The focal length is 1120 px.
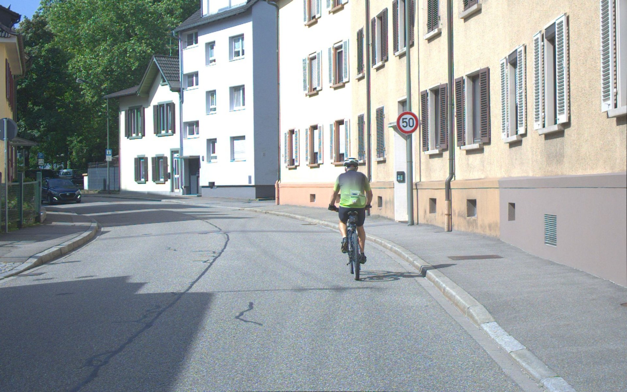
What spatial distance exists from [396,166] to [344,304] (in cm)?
2018

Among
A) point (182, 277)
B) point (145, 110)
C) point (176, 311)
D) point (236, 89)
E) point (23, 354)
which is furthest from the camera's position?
point (145, 110)

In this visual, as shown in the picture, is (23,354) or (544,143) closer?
(23,354)

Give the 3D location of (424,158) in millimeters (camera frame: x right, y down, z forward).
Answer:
(2966, -868, 29315)

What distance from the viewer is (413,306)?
1345 centimetres

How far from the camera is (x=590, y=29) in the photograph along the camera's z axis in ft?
48.9

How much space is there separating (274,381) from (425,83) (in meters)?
21.6

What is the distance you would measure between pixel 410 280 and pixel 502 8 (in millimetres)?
7761

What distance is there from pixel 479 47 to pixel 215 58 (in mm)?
43072

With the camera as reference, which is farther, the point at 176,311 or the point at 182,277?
the point at 182,277

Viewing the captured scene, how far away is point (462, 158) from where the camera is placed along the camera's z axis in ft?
83.7

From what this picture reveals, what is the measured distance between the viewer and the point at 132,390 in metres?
8.07

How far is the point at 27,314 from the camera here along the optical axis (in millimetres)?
13291

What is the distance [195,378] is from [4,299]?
785cm

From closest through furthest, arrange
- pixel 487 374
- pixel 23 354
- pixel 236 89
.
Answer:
pixel 487 374 < pixel 23 354 < pixel 236 89

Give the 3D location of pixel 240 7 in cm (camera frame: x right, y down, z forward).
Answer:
(-401, -1043, 6368)

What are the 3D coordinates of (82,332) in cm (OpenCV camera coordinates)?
(-230, 140, 1125)

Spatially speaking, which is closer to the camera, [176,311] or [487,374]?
[487,374]

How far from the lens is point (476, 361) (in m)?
9.51

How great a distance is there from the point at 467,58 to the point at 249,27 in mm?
38118

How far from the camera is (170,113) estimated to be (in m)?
71.6

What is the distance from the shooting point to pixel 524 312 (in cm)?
1189

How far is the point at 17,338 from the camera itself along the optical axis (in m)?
11.2
